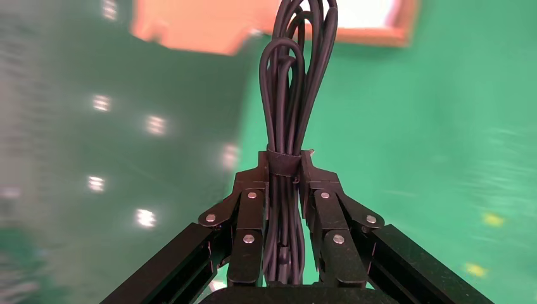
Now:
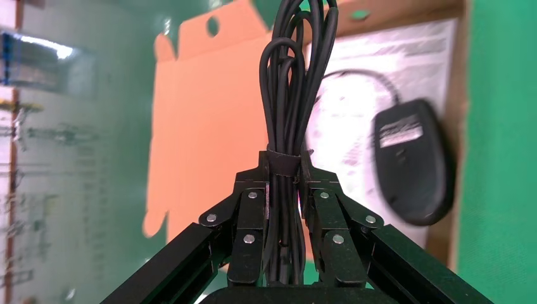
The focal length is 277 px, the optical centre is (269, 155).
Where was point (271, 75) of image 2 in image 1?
moved
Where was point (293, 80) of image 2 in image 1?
moved
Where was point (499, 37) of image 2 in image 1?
out of view
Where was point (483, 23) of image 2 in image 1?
out of view
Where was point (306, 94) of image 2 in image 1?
moved
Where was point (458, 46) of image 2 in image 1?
out of view
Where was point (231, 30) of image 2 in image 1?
out of view
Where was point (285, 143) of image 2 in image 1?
moved
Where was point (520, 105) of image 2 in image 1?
out of view
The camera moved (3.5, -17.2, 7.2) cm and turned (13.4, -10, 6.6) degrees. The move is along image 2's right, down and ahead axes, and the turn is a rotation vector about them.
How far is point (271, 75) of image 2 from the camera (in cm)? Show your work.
Same point in image 1: it moved, so can't triangulate
Depth ≈ 14.9 cm
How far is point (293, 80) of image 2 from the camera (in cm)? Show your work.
Same point in image 1: it moved, so can't triangulate
Depth ≈ 14.7 cm
